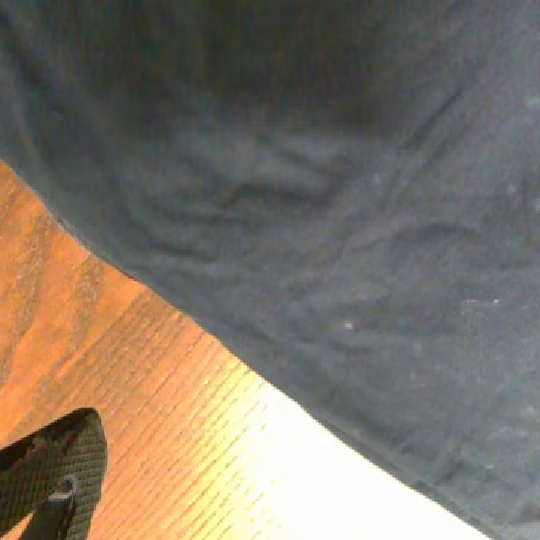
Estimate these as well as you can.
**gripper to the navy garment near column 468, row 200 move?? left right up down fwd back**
0.05 m right, 0.02 m up and 0.10 m forward, relative to the hand.

